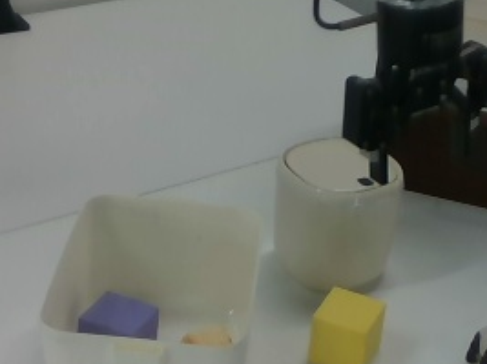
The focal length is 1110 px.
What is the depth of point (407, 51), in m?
0.929
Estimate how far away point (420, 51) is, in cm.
92.7
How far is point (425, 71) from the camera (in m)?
0.965
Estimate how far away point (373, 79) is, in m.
0.953
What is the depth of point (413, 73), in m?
0.959
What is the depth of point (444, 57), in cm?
93.3
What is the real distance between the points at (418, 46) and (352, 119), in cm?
9.0
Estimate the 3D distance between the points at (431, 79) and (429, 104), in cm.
2.4
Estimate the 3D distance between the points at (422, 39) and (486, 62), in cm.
9.9
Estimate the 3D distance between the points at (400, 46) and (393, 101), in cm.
5.6
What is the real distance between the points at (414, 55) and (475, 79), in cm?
10.4
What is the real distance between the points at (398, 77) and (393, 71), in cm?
0.7
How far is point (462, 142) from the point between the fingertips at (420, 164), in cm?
4.5
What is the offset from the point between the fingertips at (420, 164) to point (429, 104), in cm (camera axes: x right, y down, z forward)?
0.4, -5.0, -4.2
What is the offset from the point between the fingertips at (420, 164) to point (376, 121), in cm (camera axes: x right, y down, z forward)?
-4.3, -3.6, -4.1
